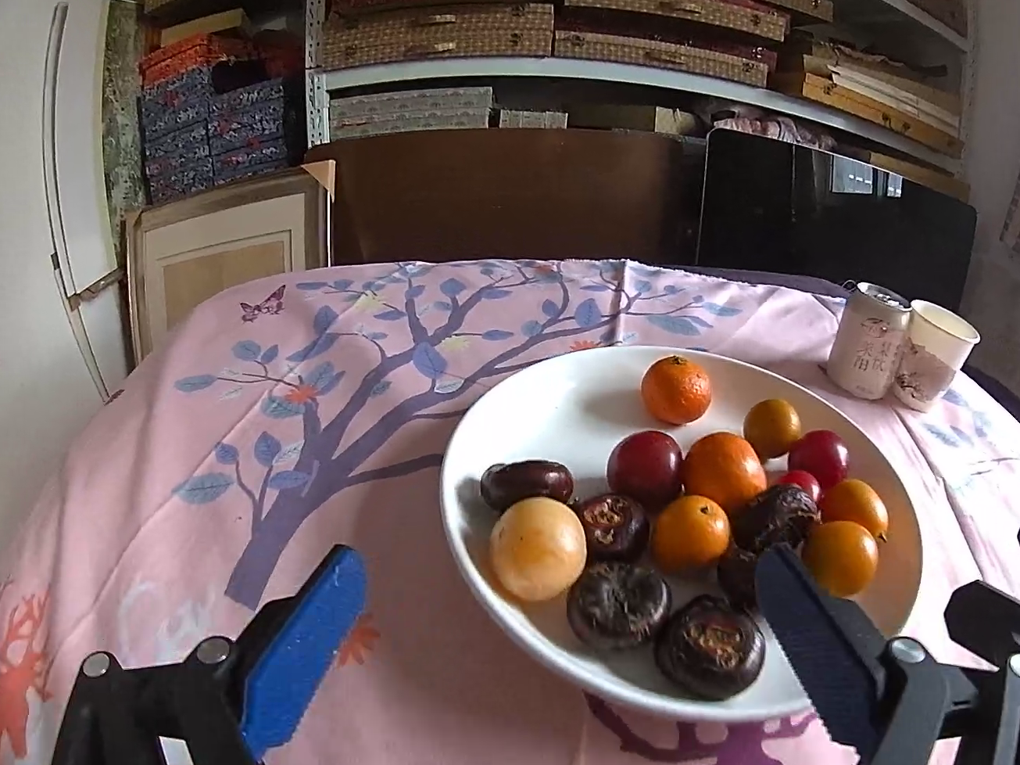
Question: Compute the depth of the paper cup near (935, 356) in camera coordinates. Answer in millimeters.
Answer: 314 mm

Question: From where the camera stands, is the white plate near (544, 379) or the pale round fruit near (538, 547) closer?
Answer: The pale round fruit

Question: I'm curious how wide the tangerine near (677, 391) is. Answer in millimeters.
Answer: 47 mm

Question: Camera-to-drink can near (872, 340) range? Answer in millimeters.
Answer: 332 mm

